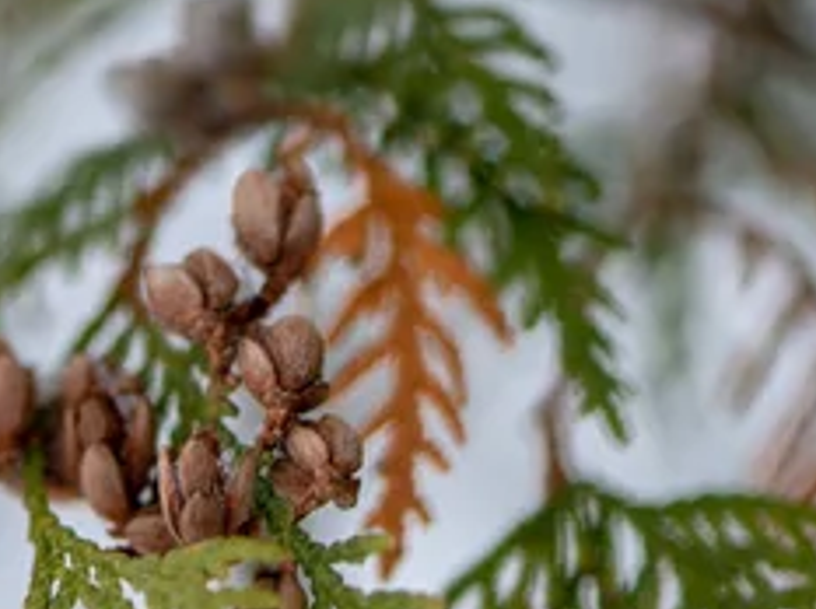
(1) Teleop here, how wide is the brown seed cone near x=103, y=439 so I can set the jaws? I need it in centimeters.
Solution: Approximately 0.7 centimeters.
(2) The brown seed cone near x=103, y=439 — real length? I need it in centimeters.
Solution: About 1.2 centimeters.
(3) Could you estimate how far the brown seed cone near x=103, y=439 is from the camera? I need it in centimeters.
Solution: It's 22.2 centimeters away.
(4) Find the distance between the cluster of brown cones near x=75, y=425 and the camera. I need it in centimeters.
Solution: The camera is 22.4 centimeters from the cluster of brown cones near x=75, y=425.
